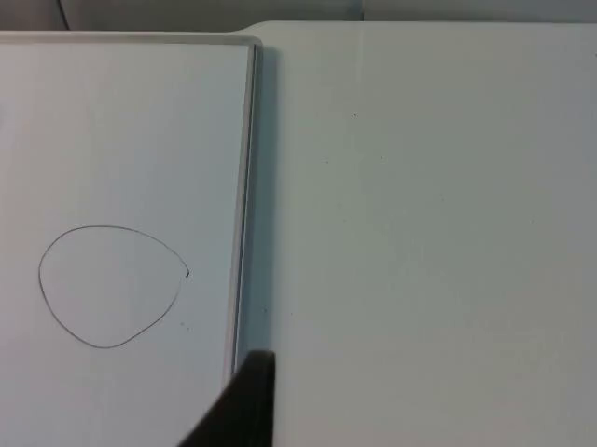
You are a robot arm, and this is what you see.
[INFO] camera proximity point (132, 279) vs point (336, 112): point (132, 279)
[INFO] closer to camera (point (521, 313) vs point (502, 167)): point (521, 313)
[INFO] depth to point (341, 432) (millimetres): 374
